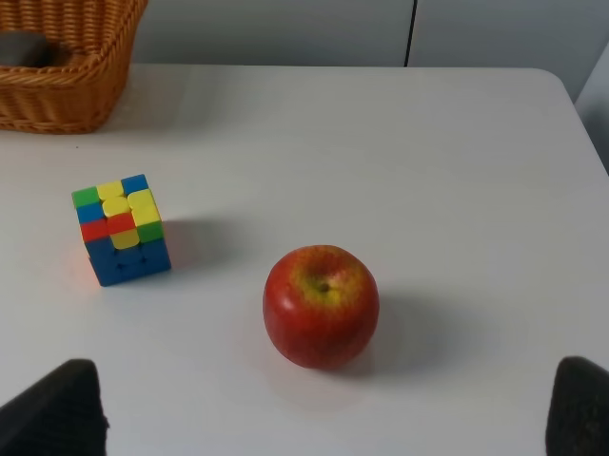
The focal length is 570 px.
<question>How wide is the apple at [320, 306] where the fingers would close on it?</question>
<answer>Around 0.074 m.</answer>
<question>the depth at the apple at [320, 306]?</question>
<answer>Around 0.350 m.</answer>
